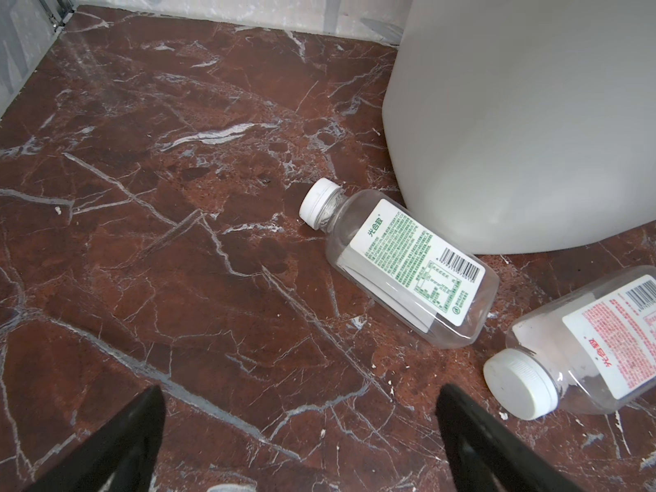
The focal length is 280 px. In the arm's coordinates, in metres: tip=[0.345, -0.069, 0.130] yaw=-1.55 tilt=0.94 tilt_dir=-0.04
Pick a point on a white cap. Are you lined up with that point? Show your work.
White cap: pixel (520, 381)
Spot straight below the gripper: (285, 400)
Error right in the picture ≈ 0.153 m
Error up in the picture ≈ 0.009 m
Picture right, in the arm's axes = (cos(yaw), sin(yaw)) = (cos(-1.55), sin(-1.55)) = (0.021, -1.000)
Picture up, in the arm's axes = (-sin(yaw), cos(yaw)) = (1.000, 0.021)
Move = error right · picture right + error up · picture up = 0.153 · (0.021, -1.000) + 0.009 · (1.000, 0.021) = (0.012, -0.153) m
Goal = tip + move = (0.345, -0.069) + (0.012, -0.153) = (0.357, -0.222) m
Length of the move = √(0.012² + (-0.153)²) = 0.153 m
Lined up (within 0.02 m)? 0.153 ≥ 0.02, so no
